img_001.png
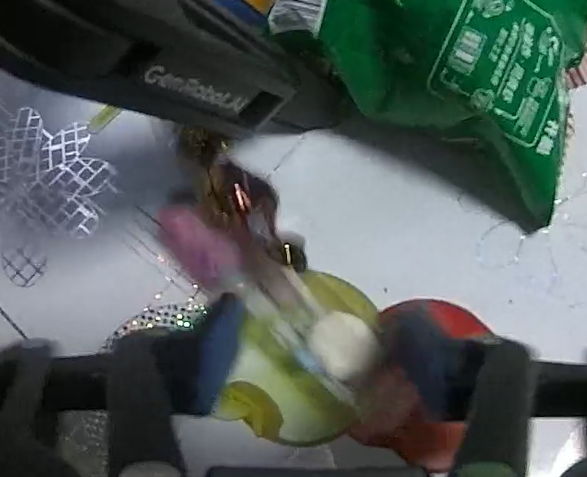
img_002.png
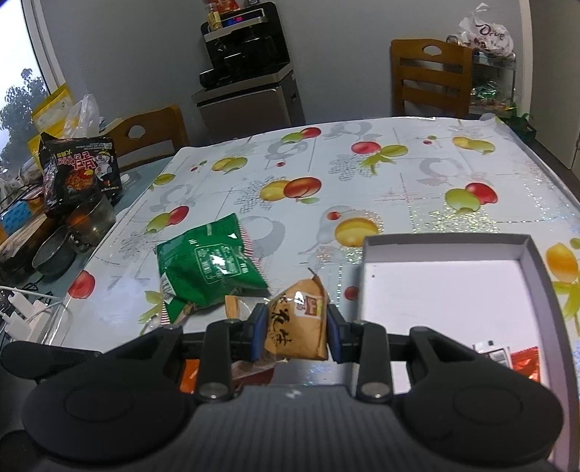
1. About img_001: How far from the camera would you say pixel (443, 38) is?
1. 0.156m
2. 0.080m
1. 0.156m
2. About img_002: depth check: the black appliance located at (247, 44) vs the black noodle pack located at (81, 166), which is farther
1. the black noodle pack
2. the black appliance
2. the black appliance
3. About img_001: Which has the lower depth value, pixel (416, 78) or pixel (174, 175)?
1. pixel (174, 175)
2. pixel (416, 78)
2. pixel (416, 78)
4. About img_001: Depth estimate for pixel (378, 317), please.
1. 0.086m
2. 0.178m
2. 0.178m
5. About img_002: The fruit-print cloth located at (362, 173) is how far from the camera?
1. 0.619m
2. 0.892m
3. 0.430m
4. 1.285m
3. 0.430m
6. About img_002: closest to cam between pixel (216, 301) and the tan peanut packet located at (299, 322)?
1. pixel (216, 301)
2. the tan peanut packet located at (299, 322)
2. the tan peanut packet located at (299, 322)
